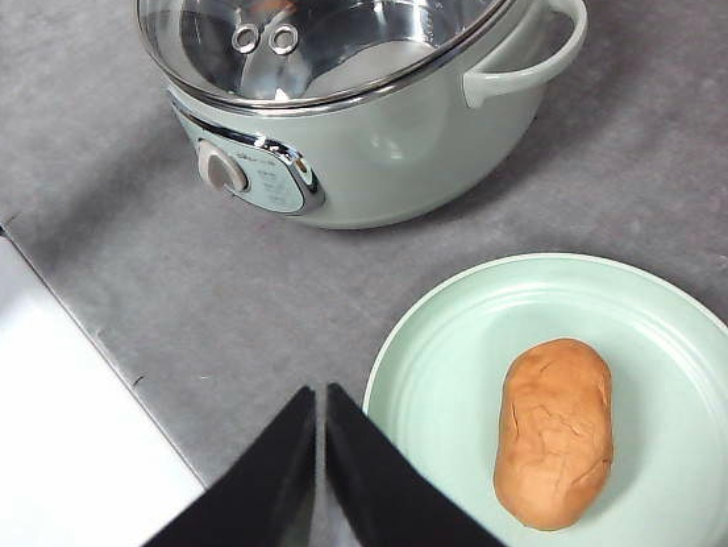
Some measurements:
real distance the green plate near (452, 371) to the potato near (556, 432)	8.2 centimeters
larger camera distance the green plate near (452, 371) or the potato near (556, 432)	The green plate
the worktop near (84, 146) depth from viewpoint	54.9 centimeters
